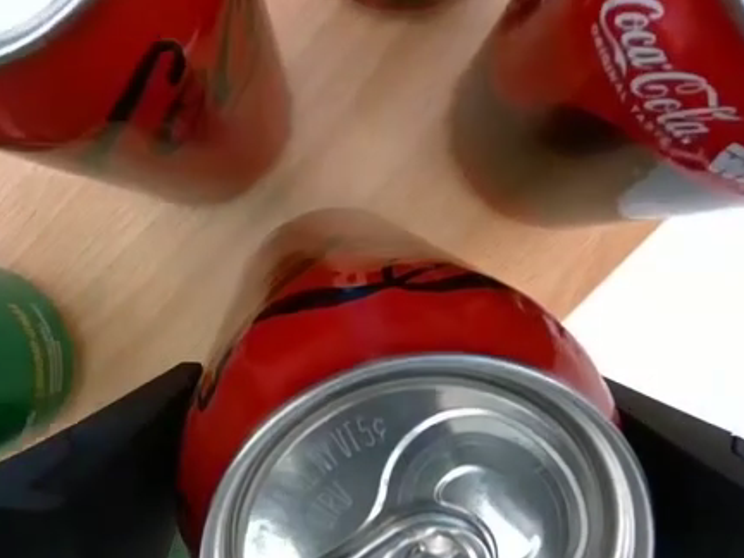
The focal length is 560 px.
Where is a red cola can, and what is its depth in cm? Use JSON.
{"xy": [410, 465], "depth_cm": 6.9}
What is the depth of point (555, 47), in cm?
8.9
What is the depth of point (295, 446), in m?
0.069
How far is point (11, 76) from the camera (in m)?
0.070
